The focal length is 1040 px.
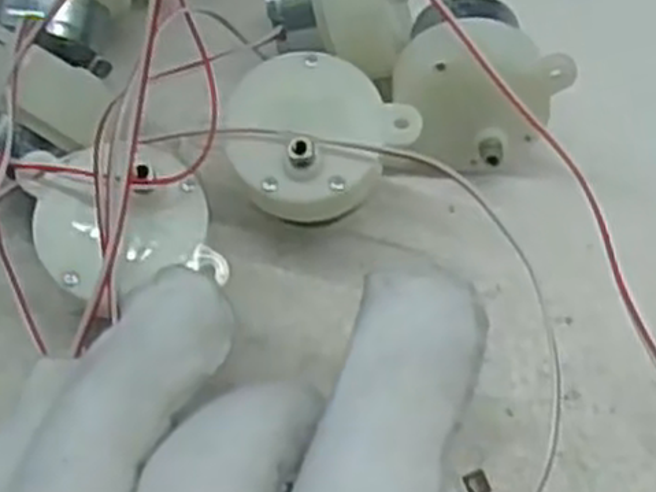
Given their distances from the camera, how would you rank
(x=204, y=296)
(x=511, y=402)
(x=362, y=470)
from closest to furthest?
(x=362, y=470) → (x=204, y=296) → (x=511, y=402)

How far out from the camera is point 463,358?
169 millimetres

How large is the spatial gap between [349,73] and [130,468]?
0.089m

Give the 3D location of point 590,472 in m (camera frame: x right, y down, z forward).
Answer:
(0.051, 0.044, 0.201)

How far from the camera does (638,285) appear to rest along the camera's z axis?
0.708 feet

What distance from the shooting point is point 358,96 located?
206mm

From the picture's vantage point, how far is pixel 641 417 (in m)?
0.205

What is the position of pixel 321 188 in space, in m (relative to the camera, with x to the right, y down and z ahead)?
(-0.001, -0.011, 0.201)

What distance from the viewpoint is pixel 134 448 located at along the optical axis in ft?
0.548

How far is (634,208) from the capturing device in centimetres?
22.2

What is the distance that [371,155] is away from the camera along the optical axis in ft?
0.663

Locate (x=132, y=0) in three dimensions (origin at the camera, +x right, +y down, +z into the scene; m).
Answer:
(-0.044, -0.055, 0.235)

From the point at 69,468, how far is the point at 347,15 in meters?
0.105

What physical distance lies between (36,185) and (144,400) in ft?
0.174

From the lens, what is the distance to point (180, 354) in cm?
17.7

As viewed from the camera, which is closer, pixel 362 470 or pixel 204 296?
pixel 362 470

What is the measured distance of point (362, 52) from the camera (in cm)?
21.4

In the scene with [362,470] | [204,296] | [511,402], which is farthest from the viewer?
[511,402]

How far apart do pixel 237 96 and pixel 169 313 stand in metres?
0.051

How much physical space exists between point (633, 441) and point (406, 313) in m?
0.064

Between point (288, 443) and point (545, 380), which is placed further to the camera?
point (545, 380)

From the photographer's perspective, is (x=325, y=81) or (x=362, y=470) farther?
(x=325, y=81)
